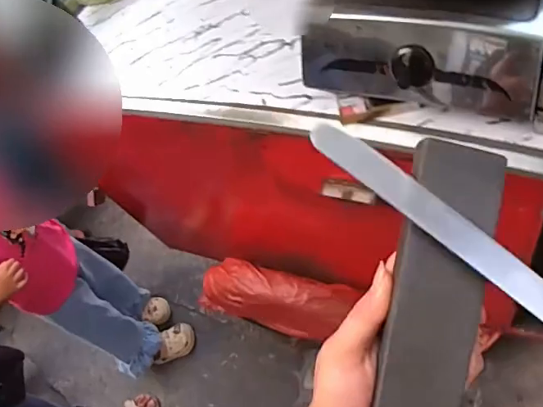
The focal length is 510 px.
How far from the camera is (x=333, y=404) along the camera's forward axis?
0.906ft

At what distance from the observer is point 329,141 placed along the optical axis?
0.26 metres

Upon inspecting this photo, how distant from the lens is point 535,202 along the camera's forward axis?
21.70 inches

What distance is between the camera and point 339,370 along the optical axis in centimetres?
27.9

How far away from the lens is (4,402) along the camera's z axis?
794 millimetres

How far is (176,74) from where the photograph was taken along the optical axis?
2.483ft

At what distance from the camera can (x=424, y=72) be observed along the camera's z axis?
0.50m
